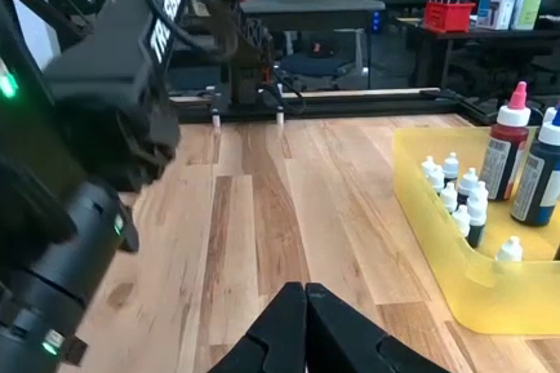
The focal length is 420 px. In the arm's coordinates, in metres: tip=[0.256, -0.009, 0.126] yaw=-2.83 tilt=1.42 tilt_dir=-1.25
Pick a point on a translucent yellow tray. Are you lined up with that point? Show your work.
Translucent yellow tray: pixel (540, 296)
Going straight down, the gripper lands: below the image
Error right in the image ~ 0.161 m
Error up in the image ~ 0.128 m
Image right, in the arm's axes = (cos(yaw), sin(yaw)) = (cos(-2.83), sin(-2.83)) = (-0.952, -0.307)
Image up, in the arm's axes = (-sin(yaw), cos(yaw)) = (0.307, -0.952)
Move = error right * image right + error up * image up = 0.161 * (-0.952, -0.307) + 0.128 * (0.307, -0.952) = (-0.114, -0.171) m
Target = tip + move = (0.256, -0.009) + (-0.114, -0.171) = (0.142, -0.180) m
Distance to move = sqrt((-0.114)**2 + (-0.171)**2) = 0.206 m
Lined up (within 0.02 m)? 0.206 >= 0.02, so no
